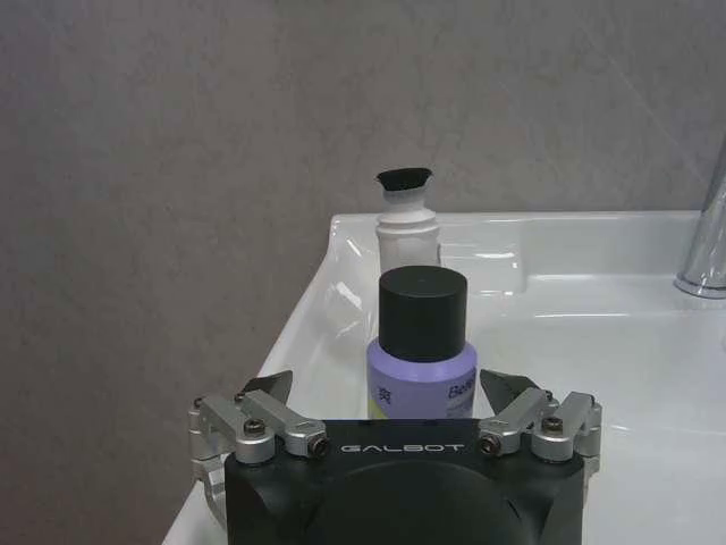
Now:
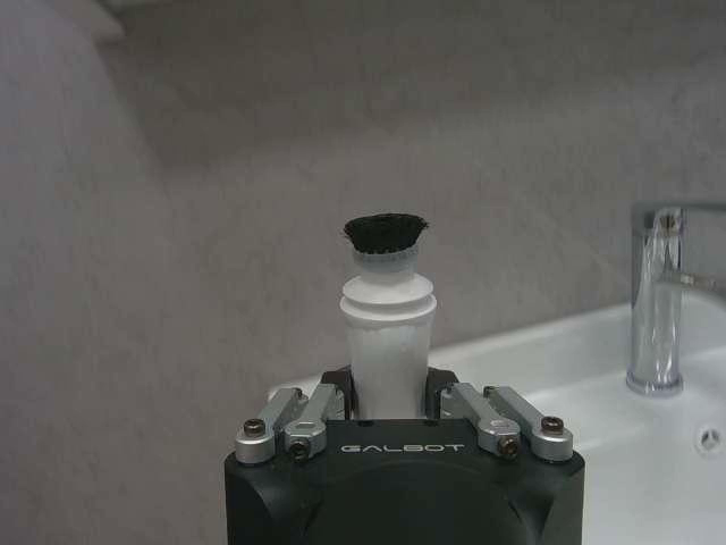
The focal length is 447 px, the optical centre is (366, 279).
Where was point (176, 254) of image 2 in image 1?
[276, 69]
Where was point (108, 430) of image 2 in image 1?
[195, 220]
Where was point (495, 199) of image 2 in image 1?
[591, 70]
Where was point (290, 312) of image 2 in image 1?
[367, 146]
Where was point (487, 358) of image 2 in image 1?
[540, 228]
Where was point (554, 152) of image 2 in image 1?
[672, 28]
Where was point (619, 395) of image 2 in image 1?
[663, 289]
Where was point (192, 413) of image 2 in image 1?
[264, 221]
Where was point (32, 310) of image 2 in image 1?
[151, 98]
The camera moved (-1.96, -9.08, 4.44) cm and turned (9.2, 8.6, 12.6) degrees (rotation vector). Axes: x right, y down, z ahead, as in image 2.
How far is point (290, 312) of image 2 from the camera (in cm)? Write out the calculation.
In image 1: (367, 146)
Lens distortion: small
Without the rotation = (367, 146) rotated by (-9.2, -8.6, -12.6) degrees = (280, 230)
Parallax in y = 230 - 312 = -82 px
Pixels from centre = 230 - 279 = -49 px
Depth = (focal length × move down - pixels from centre × move ahead) / parallax = (447 × (-9.08) - (-49) × 4.44) / (-82) = (-4058.76 - (-217.56)) / (-82) = -3841.2 / (-82) = 46.8 cm
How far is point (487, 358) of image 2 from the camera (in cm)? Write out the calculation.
In image 1: (540, 228)
Lens distortion: small
Without the rotation = (540, 228) rotated by (-9.2, -8.6, -12.6) degrees = (459, 273)
Parallax in y = 273 - 358 = -85 px
Pixels from centre = 273 - 279 = -6 px
Depth = (focal length × move down - pixels from centre × move ahead) / parallax = (447 × (-9.08) - (-6) × 4.44) / (-85) = (-4058.76 - (-26.64)) / (-85) = -4032.12 / (-85) = 47.4 cm
